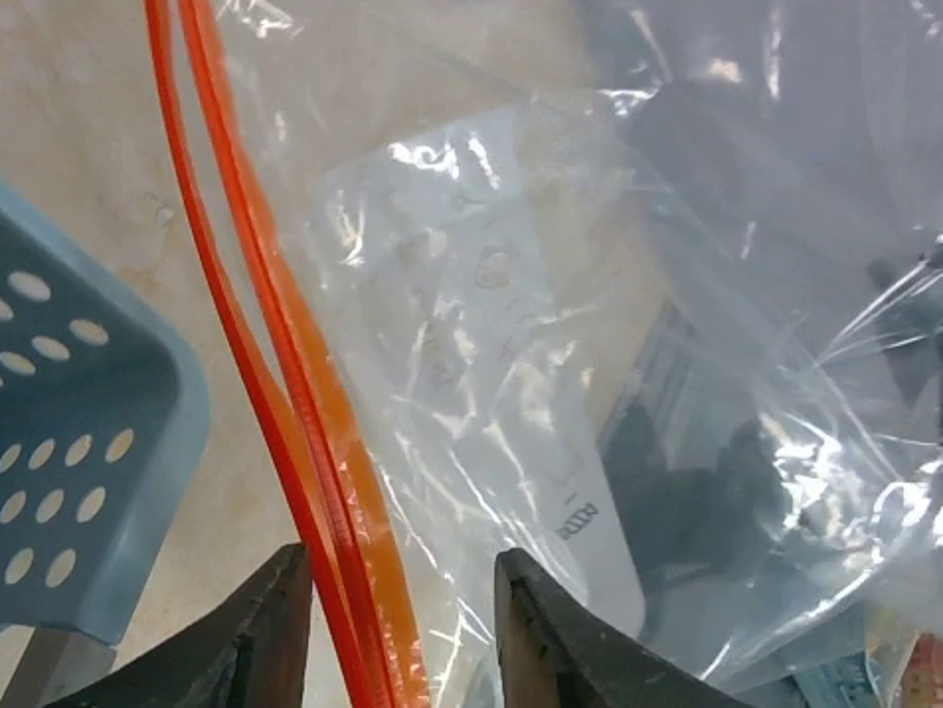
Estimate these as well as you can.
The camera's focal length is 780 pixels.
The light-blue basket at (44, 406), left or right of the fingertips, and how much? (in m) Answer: 0.091 metres to the left
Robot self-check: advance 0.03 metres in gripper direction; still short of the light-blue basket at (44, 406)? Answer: yes
